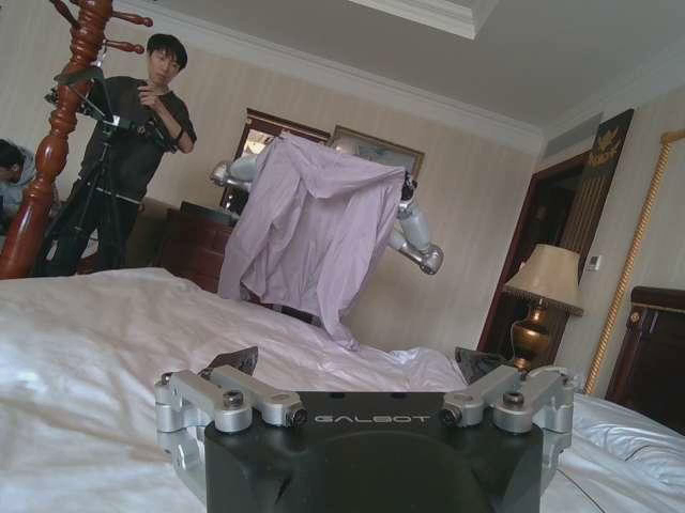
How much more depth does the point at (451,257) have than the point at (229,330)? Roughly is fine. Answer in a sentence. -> The gap is 252 cm.
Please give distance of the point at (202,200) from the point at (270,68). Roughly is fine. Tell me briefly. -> Just about 130 cm.
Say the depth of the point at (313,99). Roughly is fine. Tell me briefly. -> 367 cm, roughly.
